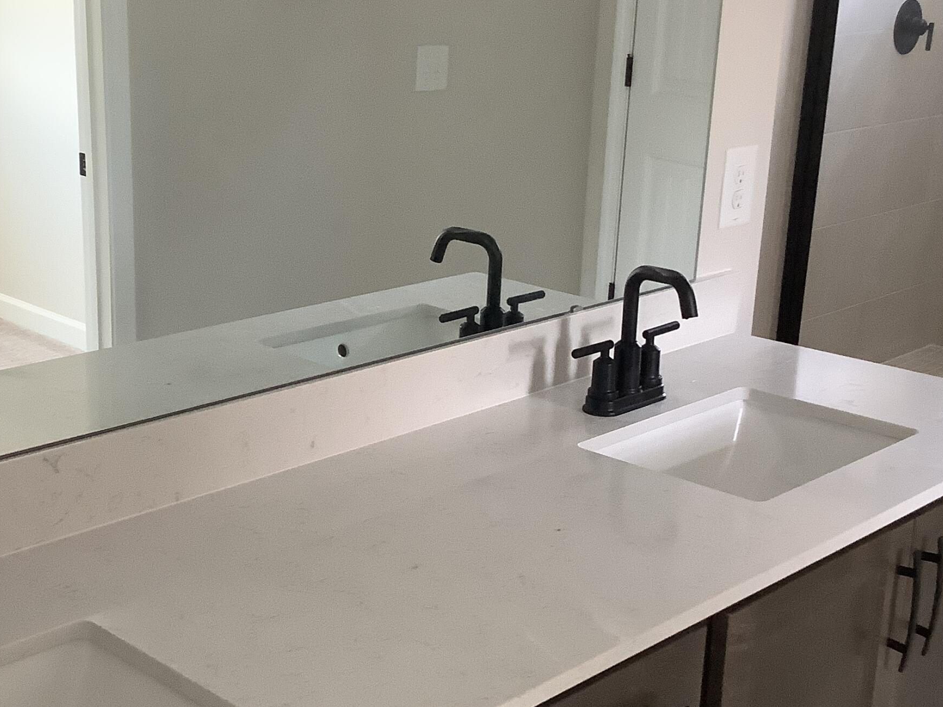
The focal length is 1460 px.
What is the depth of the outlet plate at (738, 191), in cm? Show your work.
Endpoints: (742, 146), (734, 226)
Physical size ≈ 12.7 cm
Size in pixels = √((742 - 734)² + (226 - 146)²) = 80 px
Depth = focal length · physical size / size in pixels = 1460 · 12.7 / 80 = 231.8 cm
